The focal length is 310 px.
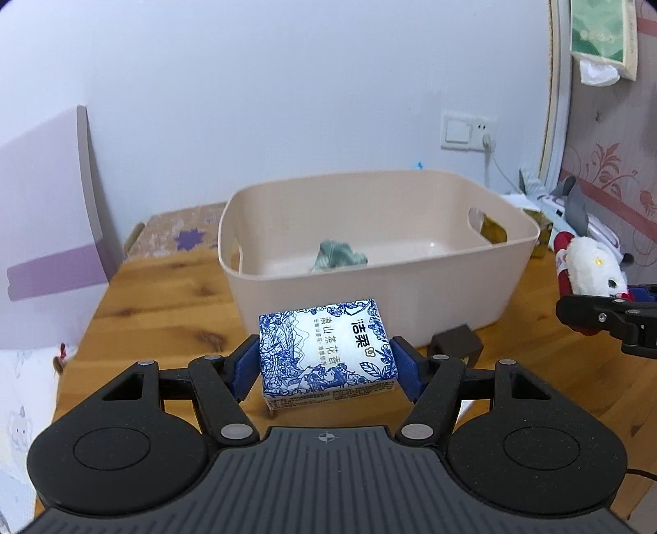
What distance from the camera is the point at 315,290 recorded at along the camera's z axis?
0.20 meters

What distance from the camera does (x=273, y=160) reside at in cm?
60.8

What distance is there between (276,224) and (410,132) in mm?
436

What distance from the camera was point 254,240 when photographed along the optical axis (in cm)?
37.7

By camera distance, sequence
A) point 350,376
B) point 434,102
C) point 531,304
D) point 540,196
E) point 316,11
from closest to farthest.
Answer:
1. point 350,376
2. point 531,304
3. point 316,11
4. point 434,102
5. point 540,196

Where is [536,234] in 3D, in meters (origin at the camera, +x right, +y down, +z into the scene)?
(0.200, -0.033, 0.241)

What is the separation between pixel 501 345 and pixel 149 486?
332 millimetres

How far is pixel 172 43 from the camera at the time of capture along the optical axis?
417 mm

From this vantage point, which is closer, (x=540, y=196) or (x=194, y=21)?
(x=194, y=21)

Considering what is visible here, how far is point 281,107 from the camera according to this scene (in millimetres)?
549

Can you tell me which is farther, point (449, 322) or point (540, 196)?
point (540, 196)

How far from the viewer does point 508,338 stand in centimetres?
29.0

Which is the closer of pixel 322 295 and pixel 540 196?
pixel 322 295

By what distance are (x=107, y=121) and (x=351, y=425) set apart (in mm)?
687

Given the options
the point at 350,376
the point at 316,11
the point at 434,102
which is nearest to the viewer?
the point at 350,376

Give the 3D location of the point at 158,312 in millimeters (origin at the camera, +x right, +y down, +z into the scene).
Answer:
(-213, 55, 343)

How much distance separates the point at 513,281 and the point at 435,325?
9.1 centimetres

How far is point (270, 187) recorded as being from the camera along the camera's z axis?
358mm

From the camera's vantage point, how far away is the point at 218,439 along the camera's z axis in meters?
0.06

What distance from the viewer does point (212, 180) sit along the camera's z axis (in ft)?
1.97

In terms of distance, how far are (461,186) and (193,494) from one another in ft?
1.37

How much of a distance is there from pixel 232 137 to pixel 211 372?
0.58 m

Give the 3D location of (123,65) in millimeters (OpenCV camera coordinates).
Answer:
(-408, -408, 407)
